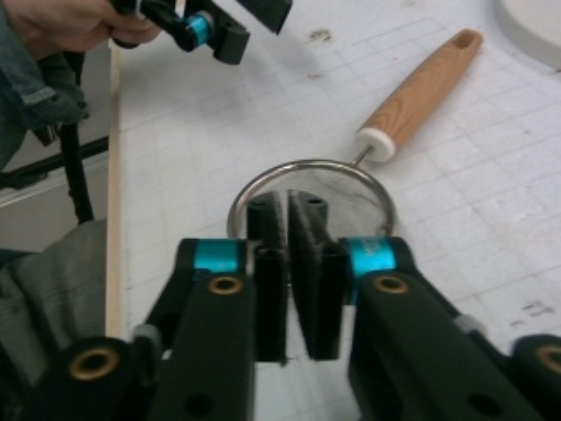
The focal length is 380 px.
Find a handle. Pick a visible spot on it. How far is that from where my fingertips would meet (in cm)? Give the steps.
Where the fingertips would meet: at (274, 231), depth ≈ 11.2 cm
Handle: at (407, 107), depth ≈ 18.6 cm
Forward = object depth − fingertip depth = 18.6 − 11.2 = 7.4 cm
Right of the fingertips ≈ 7.1 cm
Down from the fingertips ≈ -5.6 cm
Straight-line distance = √(forward² + right² + down²) = √(7.4² + 7.1² + (-5.6)²) = 11.7 cm
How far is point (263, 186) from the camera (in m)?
0.194
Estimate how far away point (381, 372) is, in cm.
6.3
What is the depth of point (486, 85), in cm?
21.4
